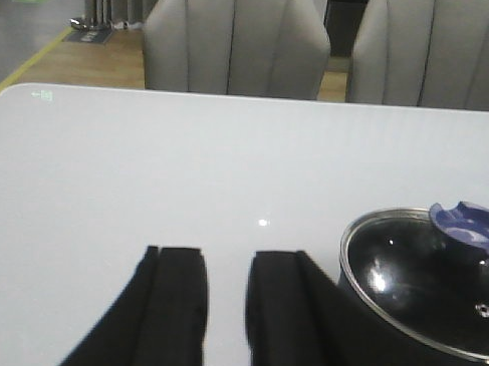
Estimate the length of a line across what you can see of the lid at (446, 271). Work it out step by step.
Physical span ≈ 10.3 cm
Endpoints: (446, 211), (446, 351)
Apparent span = 351 - 211 = 140 px
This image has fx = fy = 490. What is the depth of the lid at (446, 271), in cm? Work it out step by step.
Distance from the camera = focal length × physical span / apparent span = 490 × 10.3 / 140 = 36.0 cm
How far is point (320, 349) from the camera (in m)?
0.08
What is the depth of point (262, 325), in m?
0.09
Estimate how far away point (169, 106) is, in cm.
85.0
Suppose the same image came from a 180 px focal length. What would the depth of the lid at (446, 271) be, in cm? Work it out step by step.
Distance from the camera = focal length × physical span / apparent span = 180 × 10.3 / 140 = 13.2 cm
